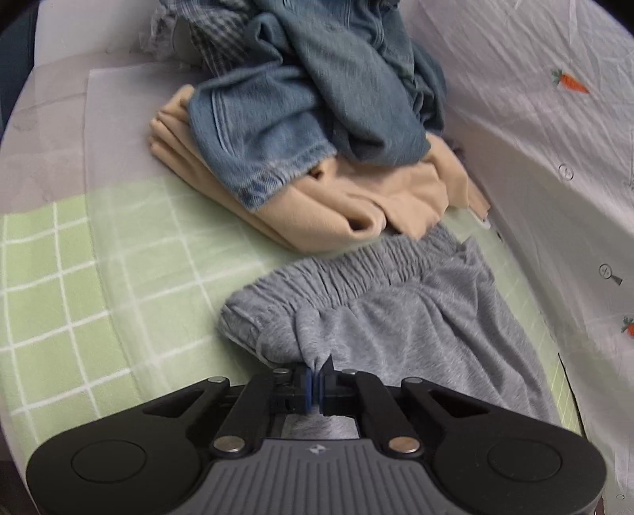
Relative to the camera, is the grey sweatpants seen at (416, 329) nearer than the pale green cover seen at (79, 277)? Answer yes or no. no
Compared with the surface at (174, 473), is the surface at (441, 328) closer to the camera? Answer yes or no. no
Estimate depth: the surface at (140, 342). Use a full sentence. The camera is separated from the surface at (140, 342) by 15.6 cm.
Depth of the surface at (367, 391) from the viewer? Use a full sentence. The estimated depth of the surface at (367, 391) from the camera is 9.1 cm.
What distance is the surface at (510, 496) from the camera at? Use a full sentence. The camera is separated from the surface at (510, 496) by 3.7 cm.
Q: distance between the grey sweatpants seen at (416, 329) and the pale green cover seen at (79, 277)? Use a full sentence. The straight-line distance between the grey sweatpants seen at (416, 329) and the pale green cover seen at (79, 277) is 25.3 cm.
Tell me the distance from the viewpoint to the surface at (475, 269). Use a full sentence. The surface at (475, 269) sits 28.7 cm from the camera.
